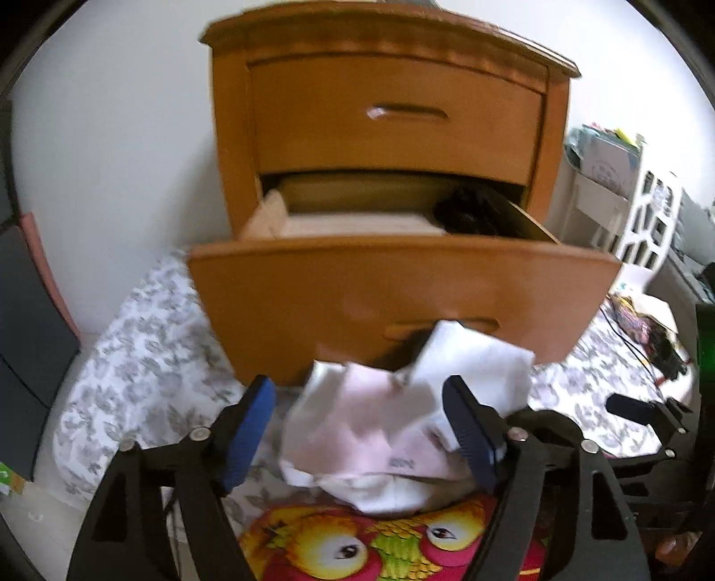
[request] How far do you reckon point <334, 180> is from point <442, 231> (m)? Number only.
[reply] 0.190
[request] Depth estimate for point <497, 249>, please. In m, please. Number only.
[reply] 0.165
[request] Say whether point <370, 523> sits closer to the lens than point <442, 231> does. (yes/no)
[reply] yes
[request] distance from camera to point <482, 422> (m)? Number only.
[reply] 0.081
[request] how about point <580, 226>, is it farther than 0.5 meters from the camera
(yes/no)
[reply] yes
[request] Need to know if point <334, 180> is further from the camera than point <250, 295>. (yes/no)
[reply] yes
